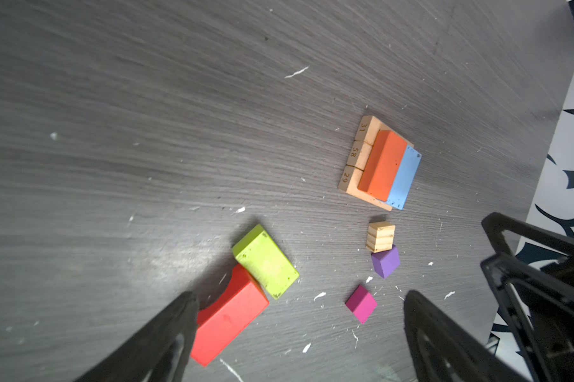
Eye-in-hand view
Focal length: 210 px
> if the gripper shifts left, is it moving away from the purple cube at pixel (386,261)?
Yes.
> Is the end effector offset to the right relative to the magenta cube at pixel (361,303)?
No.
> The purple cube at pixel (386,261) is fixed in place; which horizontal direction should the red block at pixel (229,314) be shifted to reach it?
right
> hey, is the gripper to the right of the green block at pixel (257,252) right now?
Yes.
> Does the red block at pixel (229,314) have to move farther from or closer to the camera to get to the magenta cube at pixel (361,303)?
farther
> Is the purple cube at pixel (386,261) closer to the camera than the red block at pixel (229,314)? Answer closer if so, farther if not.
farther
> Which way, closer to the camera or farther from it, must the green block at pixel (257,252) be carried to arrive at the purple cube at pixel (386,261)?
farther
